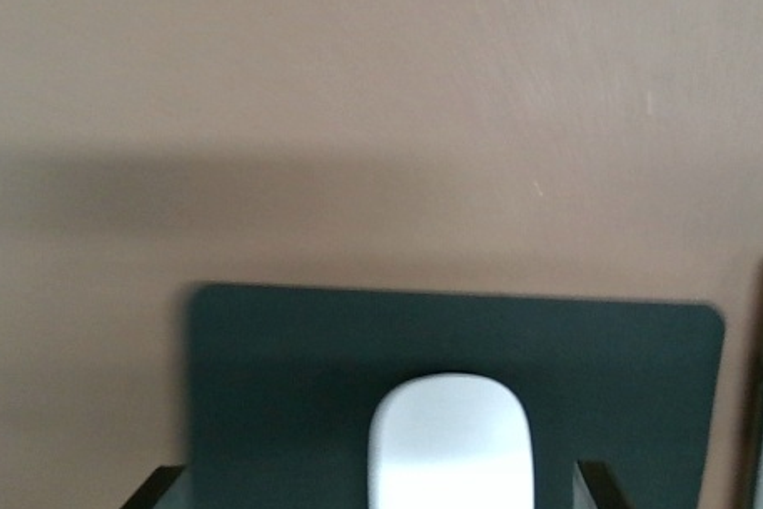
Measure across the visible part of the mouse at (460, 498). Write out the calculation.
Real size ≈ 6.5 cm
Opposite edges: (368, 498), (535, 498)
Size in the image = 535 − 368 = 167 px
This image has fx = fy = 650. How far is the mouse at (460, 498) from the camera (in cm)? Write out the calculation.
Distance = focal length × real size / size in the image = 650 × 6.5 / 167 = 25.3 cm
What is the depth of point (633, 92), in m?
0.231
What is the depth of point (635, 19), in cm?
22.5
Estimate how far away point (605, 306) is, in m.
0.246
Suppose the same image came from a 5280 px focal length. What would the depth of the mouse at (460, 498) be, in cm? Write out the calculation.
Distance = focal length × real size / size in the image = 5280 × 6.5 / 167 = 205.5 cm
